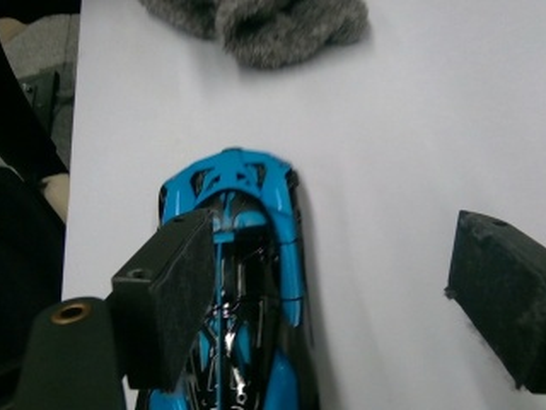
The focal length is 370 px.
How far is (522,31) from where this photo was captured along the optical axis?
23.5 cm

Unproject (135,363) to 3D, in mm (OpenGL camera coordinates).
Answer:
(-25, -29, -70)

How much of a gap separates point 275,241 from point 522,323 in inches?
4.10

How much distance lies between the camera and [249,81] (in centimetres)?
24.8

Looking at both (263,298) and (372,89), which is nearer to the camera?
(263,298)

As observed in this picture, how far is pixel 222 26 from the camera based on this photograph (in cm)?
21.5

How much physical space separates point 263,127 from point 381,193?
8.2 centimetres

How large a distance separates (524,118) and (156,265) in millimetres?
220

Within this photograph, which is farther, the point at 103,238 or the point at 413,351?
the point at 103,238

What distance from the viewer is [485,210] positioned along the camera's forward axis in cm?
18.0

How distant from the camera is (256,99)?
0.239 m

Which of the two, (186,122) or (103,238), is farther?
(186,122)

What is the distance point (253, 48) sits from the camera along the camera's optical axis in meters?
0.228

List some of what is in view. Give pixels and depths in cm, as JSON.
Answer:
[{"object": "car", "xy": [243, 183], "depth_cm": 18.1}, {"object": "cloth", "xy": [277, 26], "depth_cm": 23.5}]

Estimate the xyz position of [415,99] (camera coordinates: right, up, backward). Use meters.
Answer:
(0.087, 0.064, -0.220)

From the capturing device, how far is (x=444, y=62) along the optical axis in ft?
0.762

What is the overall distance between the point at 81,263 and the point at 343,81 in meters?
0.186

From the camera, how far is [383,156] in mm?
204
